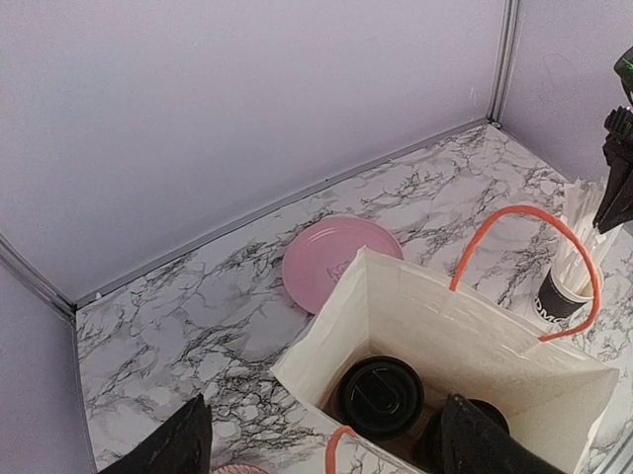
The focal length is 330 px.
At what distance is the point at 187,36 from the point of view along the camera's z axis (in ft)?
1.294

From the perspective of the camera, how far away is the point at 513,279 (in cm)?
50.1

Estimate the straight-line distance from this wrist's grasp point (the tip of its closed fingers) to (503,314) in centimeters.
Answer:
16.3

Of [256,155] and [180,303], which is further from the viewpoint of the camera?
[256,155]

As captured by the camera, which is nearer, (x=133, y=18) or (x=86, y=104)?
(x=133, y=18)

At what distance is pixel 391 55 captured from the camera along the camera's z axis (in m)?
0.576

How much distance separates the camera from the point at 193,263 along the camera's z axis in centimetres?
60.4

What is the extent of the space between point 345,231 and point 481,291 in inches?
10.08

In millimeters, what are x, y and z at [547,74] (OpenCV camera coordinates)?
(553, -417, 621)

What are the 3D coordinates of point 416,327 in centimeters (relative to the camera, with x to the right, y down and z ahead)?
(8.4, 7.4, 28.2)

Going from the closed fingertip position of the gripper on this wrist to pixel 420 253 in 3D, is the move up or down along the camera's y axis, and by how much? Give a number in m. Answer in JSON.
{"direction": "up", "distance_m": 0.037}

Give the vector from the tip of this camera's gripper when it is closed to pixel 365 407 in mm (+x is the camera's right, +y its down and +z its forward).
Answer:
(40, 105, 203)

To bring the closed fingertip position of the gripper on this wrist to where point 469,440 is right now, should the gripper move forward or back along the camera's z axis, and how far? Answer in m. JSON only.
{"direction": "back", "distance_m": 0.022}

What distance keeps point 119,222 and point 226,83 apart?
1.034ft

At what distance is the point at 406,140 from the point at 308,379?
0.644 meters

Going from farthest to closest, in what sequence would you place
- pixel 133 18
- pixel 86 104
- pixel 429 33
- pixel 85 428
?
pixel 429 33, pixel 85 428, pixel 86 104, pixel 133 18

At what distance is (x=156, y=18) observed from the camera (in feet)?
1.164

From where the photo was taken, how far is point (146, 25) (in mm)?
354

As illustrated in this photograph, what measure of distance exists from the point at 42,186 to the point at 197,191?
0.947 ft

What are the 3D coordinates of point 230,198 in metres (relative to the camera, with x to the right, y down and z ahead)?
(-0.179, -0.088, 0.634)

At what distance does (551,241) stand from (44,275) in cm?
99.8

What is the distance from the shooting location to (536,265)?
0.511m

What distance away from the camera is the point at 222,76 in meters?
0.465

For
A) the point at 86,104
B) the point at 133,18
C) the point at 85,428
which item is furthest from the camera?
the point at 85,428

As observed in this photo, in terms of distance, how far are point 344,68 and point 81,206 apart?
1.749 feet

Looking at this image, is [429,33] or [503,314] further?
[429,33]

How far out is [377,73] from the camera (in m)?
0.592
